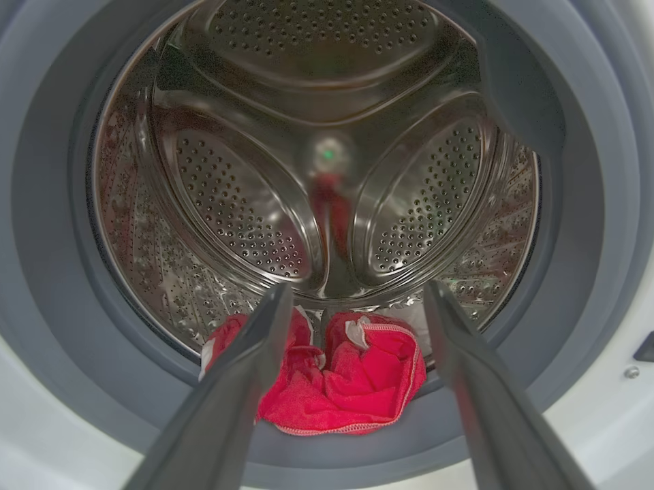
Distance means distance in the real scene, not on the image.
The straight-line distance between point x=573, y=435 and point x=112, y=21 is 34.8 cm.
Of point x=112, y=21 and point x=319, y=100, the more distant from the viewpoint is point x=319, y=100.
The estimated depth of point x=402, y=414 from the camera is 25.2 cm.
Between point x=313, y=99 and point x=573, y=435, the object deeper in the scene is point x=313, y=99.
